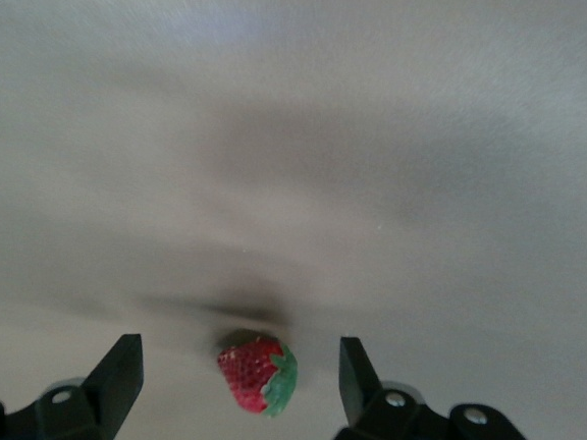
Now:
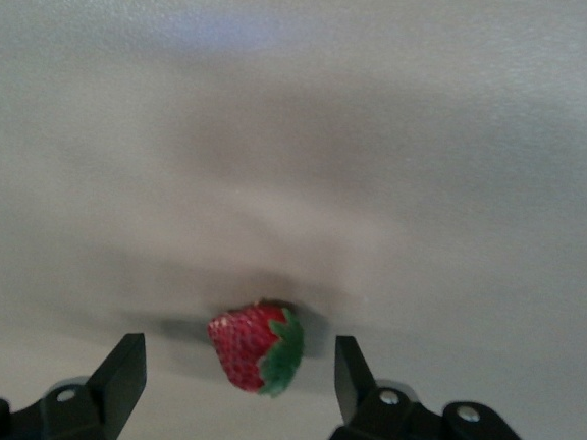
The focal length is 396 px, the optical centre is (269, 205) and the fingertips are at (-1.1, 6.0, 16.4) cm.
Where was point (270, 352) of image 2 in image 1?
[272, 380]
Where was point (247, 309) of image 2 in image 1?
[250, 343]
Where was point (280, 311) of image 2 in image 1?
[278, 345]
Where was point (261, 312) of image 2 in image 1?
[263, 347]
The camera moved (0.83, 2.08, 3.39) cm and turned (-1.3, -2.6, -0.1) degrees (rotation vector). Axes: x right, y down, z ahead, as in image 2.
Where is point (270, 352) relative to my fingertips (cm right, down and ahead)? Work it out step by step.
Match in image 1: (272, 380)
Lens distortion: small
Without the rotation = (272, 380) rotated by (1.3, 2.6, 0.1) degrees = (290, 370)
Disparity in x = 290 - 270 = 20 px
Pixels from centre = 290 - 269 = 21 px
Depth = (focal length · move right - pixels from centre · move ahead) / disparity = (396 · 0.83 - 21 · 3.39) / 20 = (328.68 - 71.19) / 20 = 257.49 / 20 = 12.9 cm
Right of the camera = (x - centre x) · depth / focal length = (270 - 269) · 12.9 / 396 = 0.0 cm
Down from the camera = (y - centre y) · depth / focal length = (352 - 205) · 12.9 / 396 = 4.8 cm
Offset = (right, down, depth) - fingertips = (0.0, 4.8, 12.9) - (-1.1, 6.0, 16.4) = (1.1, -1.2, -3.5) cm
If I closed now, would that point be between the fingertips? maybe
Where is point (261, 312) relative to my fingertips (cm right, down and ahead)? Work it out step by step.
Match in image 1: (263, 347)
Lens distortion: small
Without the rotation = (263, 347) rotated by (1.3, 2.6, 0.1) degrees = (281, 337)
Disparity in y = 337 - 312 = 25 px
Pixels from centre = 337 - 205 = 132 px
Depth = (focal length · move down - pixels from centre · move ahead) / disparity = (396 · 2.08 - 132 · 3.39) / 25 = (823.68 - 447.48) / 25 = 376.2 / 25 = 15.0 cm
Right of the camera = (x - centre x) · depth / focal length = (261 - 269) · 15.0 / 396 = -0.3 cm
Down from the camera = (y - centre y) · depth / focal length = (312 - 205) · 15.0 / 396 = 4.1 cm
Offset = (right, down, depth) - fingertips = (-0.3, 4.1, 15.0) - (-1.1, 6.0, 16.4) = (0.8, -1.9, -1.4) cm
If I closed now, would that point be between the fingertips? no
